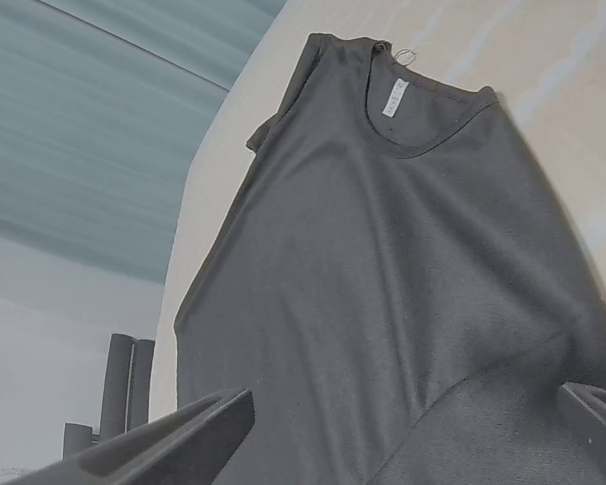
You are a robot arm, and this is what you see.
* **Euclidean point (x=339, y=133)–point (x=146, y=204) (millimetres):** 2108
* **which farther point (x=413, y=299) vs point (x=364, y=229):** point (x=364, y=229)
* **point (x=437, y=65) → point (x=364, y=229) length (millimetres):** 139
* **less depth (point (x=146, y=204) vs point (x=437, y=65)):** point (x=437, y=65)
